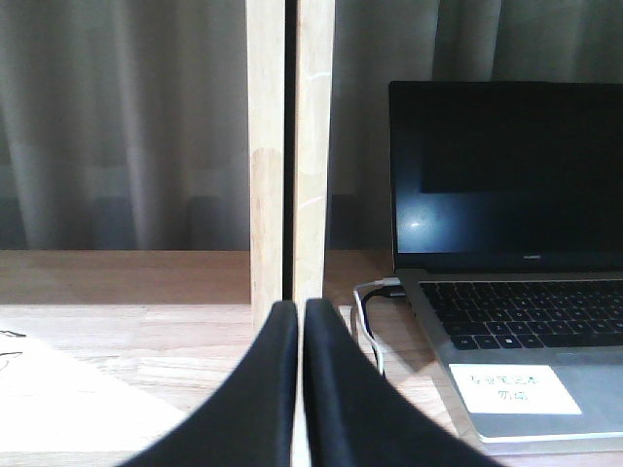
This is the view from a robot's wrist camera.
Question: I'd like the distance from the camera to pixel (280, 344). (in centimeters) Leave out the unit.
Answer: 9.7

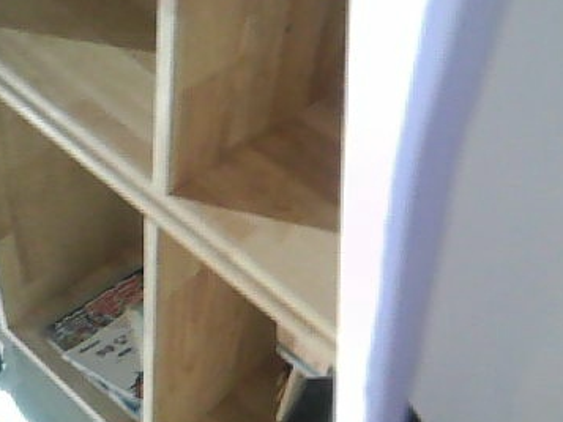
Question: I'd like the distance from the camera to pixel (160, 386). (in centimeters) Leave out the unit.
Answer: 101.2

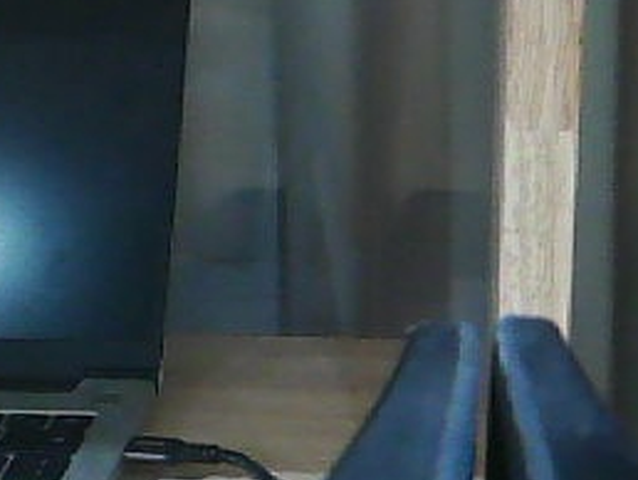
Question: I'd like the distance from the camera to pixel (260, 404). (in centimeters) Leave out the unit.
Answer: 57.7

